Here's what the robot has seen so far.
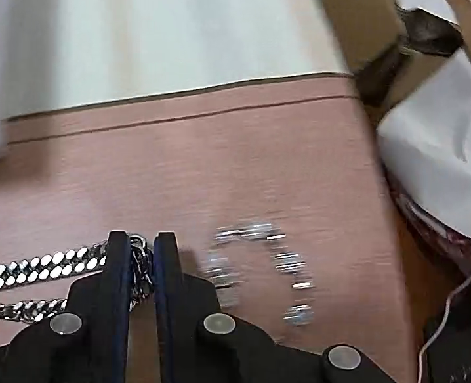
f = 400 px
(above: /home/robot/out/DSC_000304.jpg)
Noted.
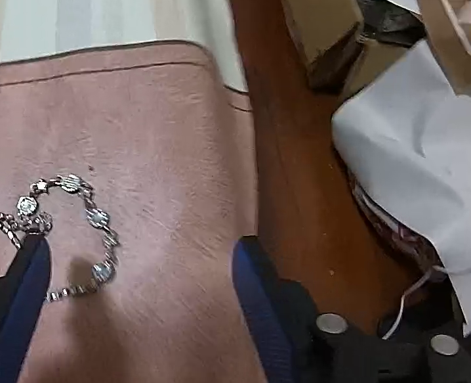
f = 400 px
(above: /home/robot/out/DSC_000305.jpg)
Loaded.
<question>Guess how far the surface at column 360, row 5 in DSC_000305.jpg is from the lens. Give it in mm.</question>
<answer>Approximately 492 millimetres.</answer>
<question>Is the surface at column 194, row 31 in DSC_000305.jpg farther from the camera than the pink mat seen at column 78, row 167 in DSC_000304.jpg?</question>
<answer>Yes.</answer>
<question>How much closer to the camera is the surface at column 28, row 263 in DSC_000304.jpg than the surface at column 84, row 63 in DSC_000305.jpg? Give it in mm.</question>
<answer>25 millimetres.</answer>
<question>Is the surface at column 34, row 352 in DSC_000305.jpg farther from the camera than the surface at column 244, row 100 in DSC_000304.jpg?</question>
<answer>No.</answer>
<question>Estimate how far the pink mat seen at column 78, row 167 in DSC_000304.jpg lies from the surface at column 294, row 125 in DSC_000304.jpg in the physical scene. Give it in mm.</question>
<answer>Approximately 85 millimetres.</answer>
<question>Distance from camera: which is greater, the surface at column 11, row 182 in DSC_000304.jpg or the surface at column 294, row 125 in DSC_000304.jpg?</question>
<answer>The surface at column 294, row 125 in DSC_000304.jpg.</answer>
